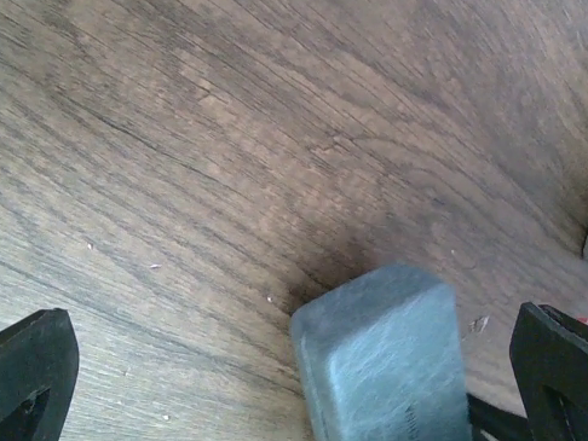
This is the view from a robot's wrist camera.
Q: Give a pixel on the blue case, and its distance along the optical axis in cm. Not visible? Then just say None.
A: (384, 352), 18.6 cm
